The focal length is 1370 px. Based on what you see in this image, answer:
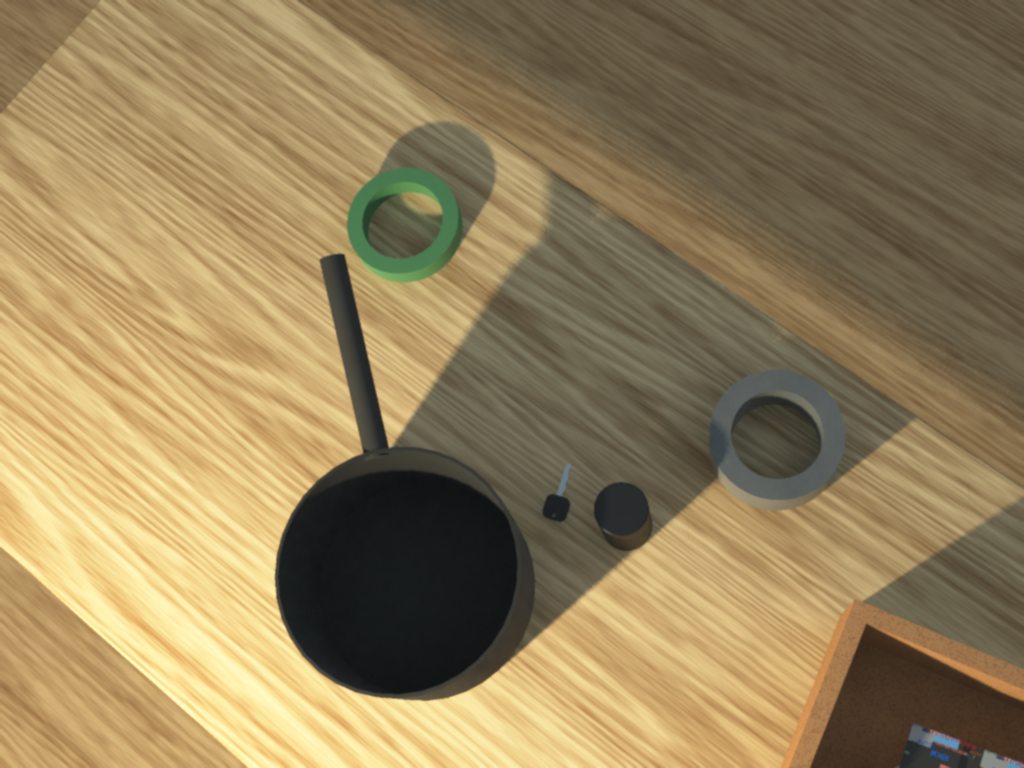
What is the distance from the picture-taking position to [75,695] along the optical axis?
6.729 ft

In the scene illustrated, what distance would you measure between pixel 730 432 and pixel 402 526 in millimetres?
299

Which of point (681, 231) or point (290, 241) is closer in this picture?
point (290, 241)

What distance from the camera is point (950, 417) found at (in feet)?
6.50

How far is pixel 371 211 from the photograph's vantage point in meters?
1.29

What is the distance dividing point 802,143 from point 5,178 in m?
1.23

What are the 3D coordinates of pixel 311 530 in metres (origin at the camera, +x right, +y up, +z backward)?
(-0.170, -0.124, -1.158)

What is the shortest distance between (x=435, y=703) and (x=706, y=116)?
1.27m

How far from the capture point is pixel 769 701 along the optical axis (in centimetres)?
113.1

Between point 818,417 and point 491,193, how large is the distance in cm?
37.3

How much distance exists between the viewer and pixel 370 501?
121.9cm

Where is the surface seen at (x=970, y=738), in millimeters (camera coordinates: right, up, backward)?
(368, -285, -1099)

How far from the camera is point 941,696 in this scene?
1.11 m

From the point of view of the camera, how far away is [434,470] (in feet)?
3.85

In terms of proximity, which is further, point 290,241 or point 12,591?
point 12,591

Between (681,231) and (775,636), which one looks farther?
(681,231)

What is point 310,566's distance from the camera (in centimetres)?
117.8
